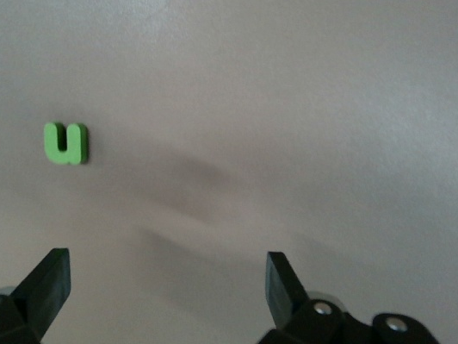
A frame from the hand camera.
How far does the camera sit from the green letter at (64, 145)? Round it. 0.20 m
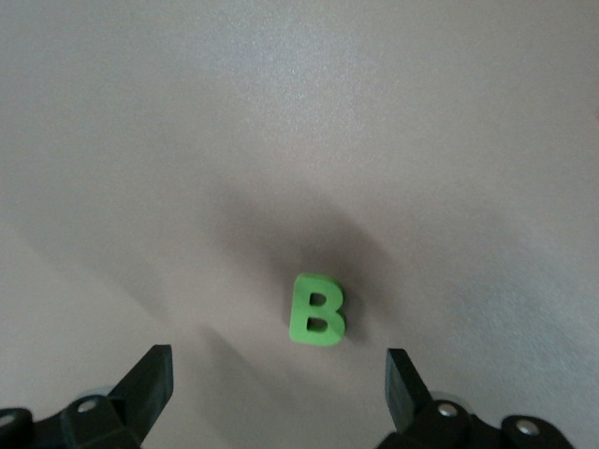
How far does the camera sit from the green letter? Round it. 0.17 m
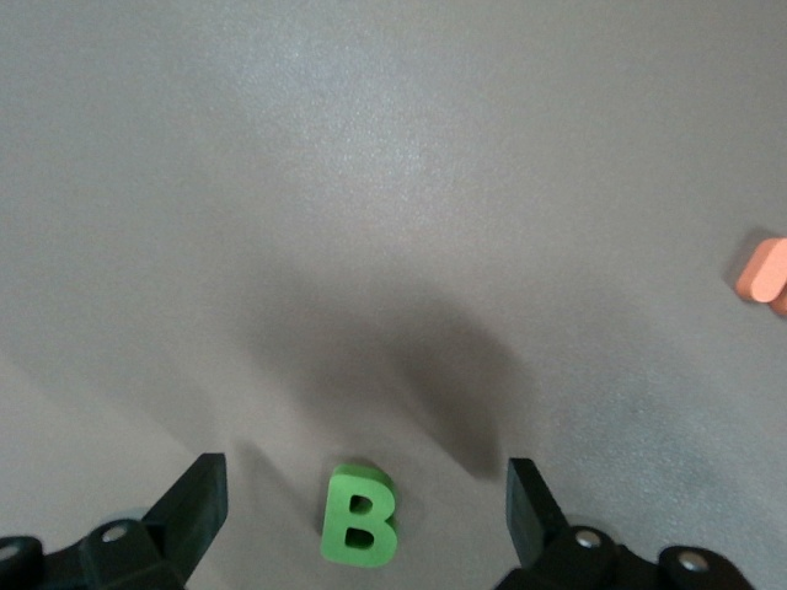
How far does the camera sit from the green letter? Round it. 0.16 m
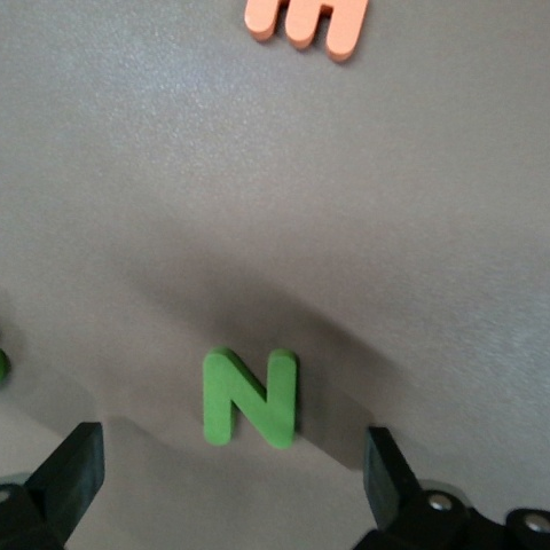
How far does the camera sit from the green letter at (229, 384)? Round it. 0.14 m
